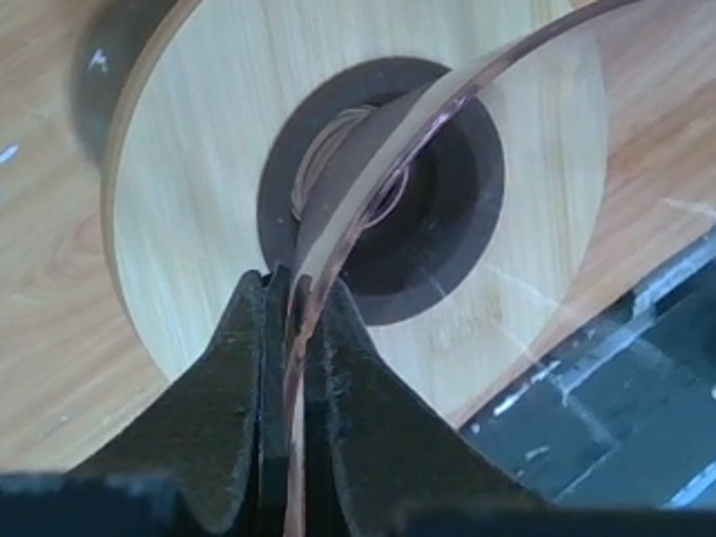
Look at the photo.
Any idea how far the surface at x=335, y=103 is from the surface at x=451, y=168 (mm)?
29

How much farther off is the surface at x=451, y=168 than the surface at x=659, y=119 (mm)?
32

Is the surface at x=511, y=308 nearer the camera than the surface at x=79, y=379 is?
yes

